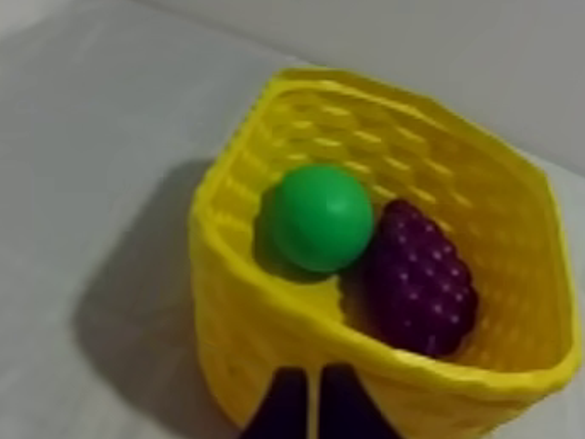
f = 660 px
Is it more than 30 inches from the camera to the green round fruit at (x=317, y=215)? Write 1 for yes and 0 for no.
0
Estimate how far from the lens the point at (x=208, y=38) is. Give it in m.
about 0.665 meters
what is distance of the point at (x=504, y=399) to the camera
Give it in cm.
about 23.5 centimeters
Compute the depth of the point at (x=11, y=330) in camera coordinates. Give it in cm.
about 31.9 centimeters
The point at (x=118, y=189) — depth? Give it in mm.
about 430 millimeters
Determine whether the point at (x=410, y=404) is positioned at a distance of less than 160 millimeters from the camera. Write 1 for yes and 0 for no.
0
